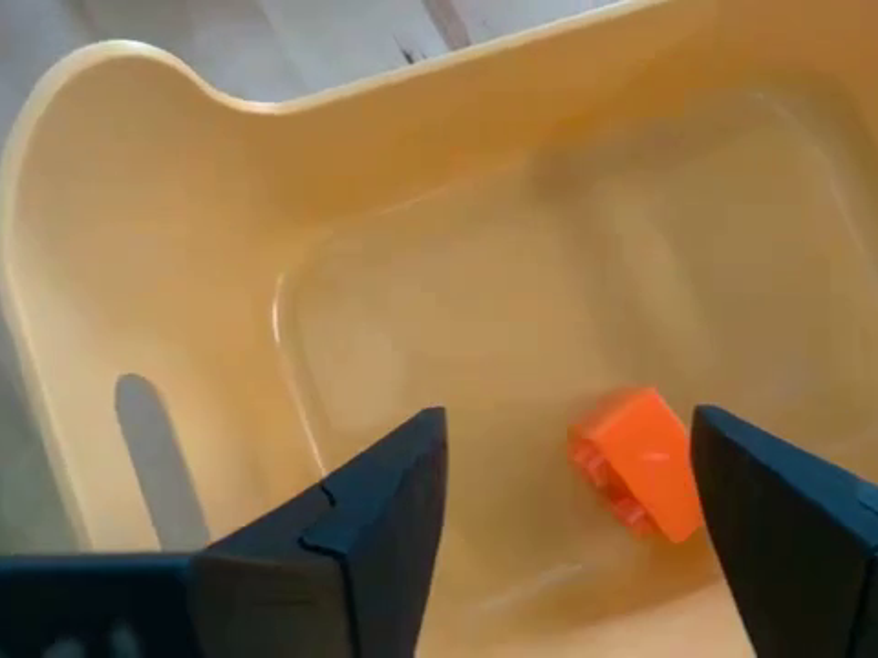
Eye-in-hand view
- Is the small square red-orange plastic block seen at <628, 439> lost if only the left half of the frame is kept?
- yes
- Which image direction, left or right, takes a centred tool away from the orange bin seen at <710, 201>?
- left
